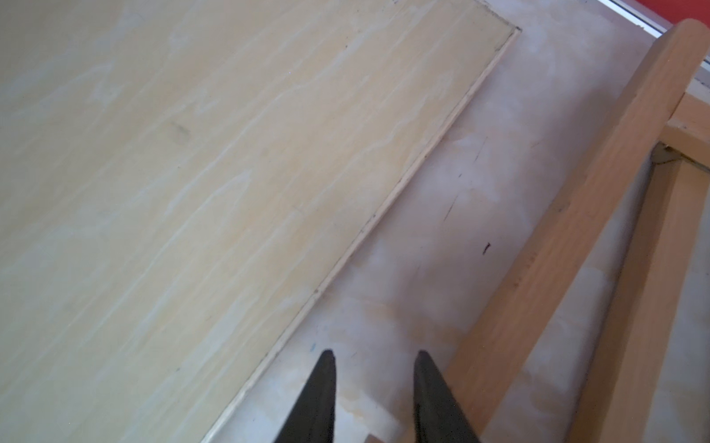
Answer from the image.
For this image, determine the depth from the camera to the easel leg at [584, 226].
12.6 centimetres.
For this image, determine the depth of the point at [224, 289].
13.5 centimetres.
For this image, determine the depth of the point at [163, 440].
12.6 centimetres.
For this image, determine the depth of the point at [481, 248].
15.0 centimetres.
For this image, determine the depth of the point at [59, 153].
14.1 centimetres.
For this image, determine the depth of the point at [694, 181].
14.4 centimetres.
